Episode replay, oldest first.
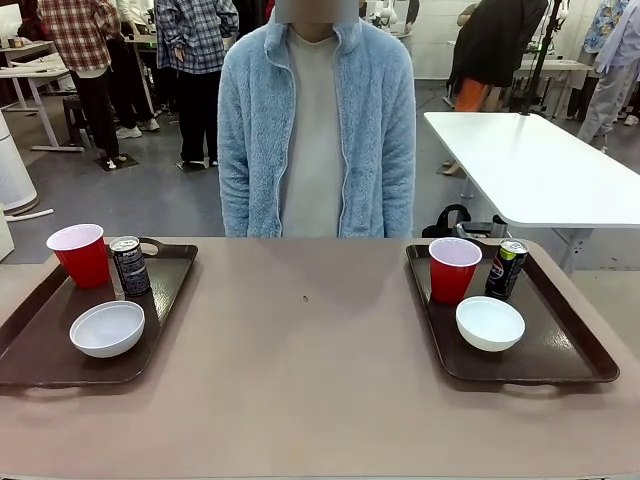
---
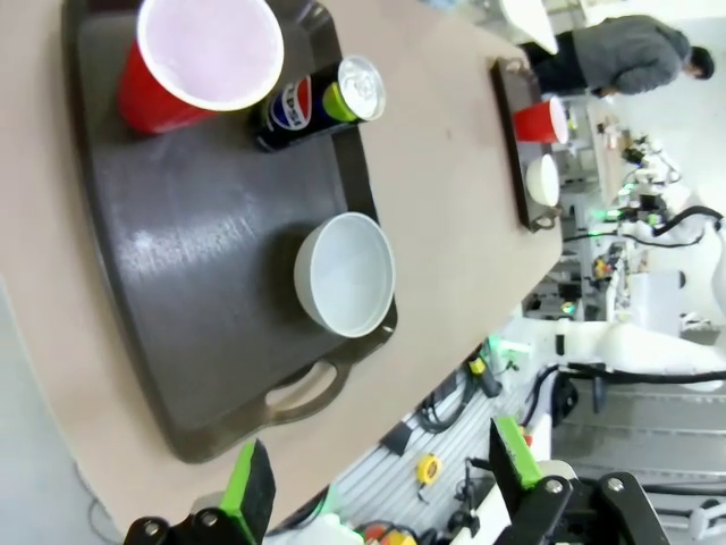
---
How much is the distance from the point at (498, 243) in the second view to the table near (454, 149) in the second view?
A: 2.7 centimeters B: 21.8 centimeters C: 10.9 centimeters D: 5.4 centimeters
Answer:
B
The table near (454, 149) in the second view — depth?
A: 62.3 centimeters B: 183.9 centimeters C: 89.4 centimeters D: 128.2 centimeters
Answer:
A
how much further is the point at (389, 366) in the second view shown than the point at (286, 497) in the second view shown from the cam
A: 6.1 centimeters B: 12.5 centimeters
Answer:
B
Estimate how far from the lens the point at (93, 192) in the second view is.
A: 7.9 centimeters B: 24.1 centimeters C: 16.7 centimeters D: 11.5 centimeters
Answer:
B
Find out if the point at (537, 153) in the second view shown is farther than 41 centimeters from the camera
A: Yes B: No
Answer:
A
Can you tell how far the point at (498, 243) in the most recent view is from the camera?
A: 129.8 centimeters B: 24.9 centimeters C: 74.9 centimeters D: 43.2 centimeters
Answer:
C
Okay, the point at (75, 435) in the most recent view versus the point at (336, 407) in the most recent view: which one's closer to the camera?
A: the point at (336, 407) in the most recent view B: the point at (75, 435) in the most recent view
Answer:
B
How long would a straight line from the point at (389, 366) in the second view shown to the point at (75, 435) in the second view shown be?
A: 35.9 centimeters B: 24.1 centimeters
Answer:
A
